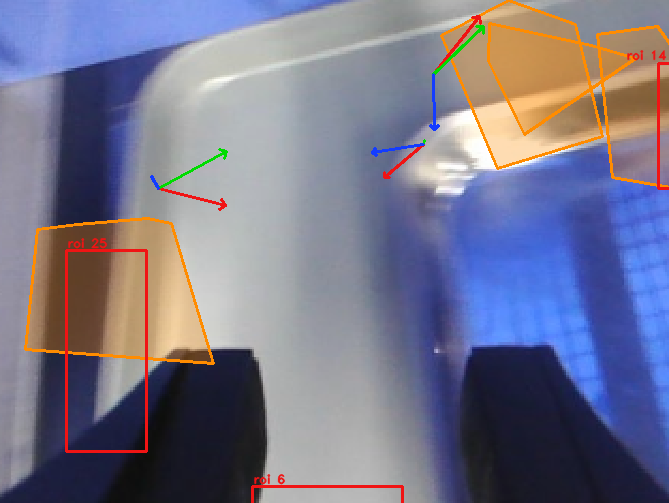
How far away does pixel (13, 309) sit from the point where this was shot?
276 millimetres
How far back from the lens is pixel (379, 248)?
263 millimetres
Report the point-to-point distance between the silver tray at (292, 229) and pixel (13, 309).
104 millimetres
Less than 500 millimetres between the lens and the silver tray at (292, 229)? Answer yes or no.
yes
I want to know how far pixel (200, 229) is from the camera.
281 millimetres
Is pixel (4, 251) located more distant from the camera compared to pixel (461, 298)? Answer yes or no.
yes
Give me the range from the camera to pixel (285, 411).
252 millimetres
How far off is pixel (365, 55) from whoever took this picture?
283 millimetres
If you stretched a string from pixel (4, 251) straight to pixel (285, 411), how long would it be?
124 millimetres
